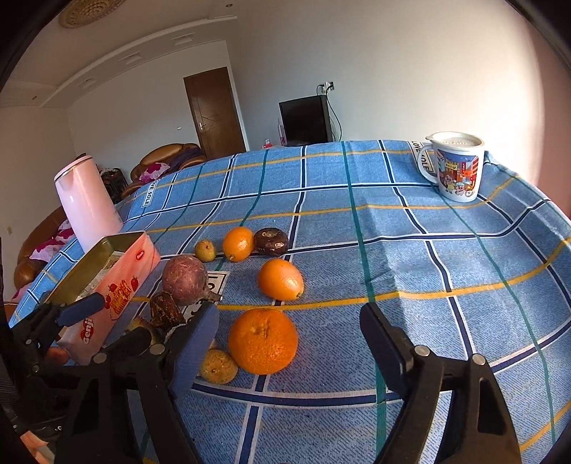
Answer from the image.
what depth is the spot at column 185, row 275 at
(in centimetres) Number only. 17.2
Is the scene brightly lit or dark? The scene is brightly lit.
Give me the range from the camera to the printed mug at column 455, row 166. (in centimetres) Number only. 23.4
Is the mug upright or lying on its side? Upright.
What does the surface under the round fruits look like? It is covered with a blue and white checked cloth with some green and yellow lines.
